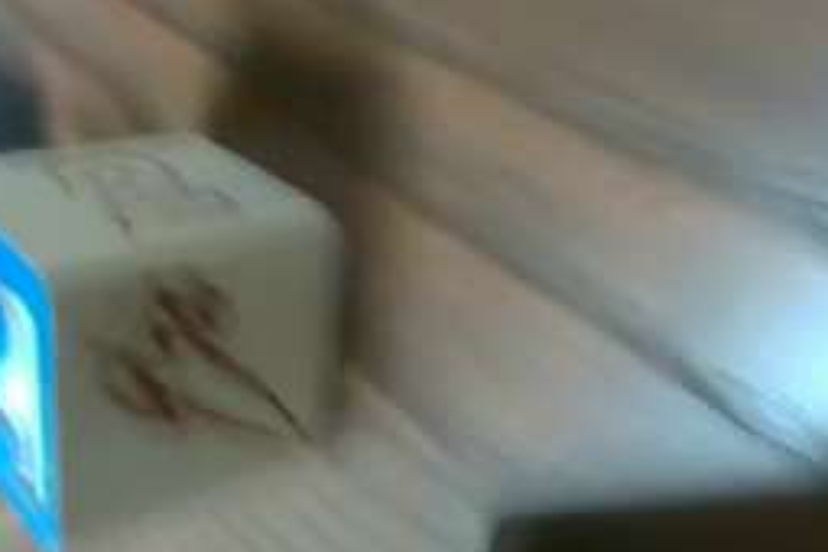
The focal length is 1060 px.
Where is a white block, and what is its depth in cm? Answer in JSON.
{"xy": [134, 261], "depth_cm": 9.0}
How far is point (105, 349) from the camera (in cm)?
9.0
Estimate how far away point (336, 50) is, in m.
0.096
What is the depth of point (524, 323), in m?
0.084
